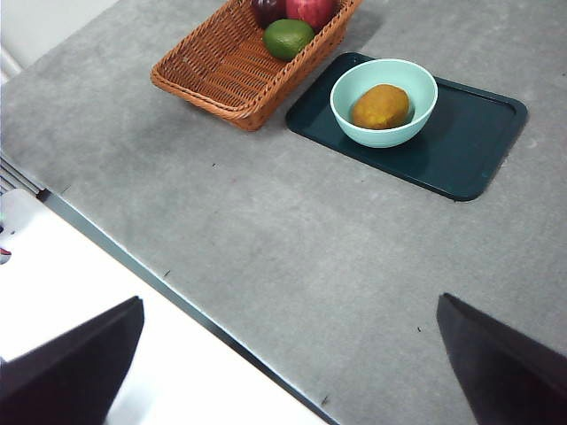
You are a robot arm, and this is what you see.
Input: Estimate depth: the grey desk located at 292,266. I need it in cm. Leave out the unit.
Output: 42.6
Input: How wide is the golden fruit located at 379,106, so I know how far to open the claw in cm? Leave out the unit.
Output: 6.5
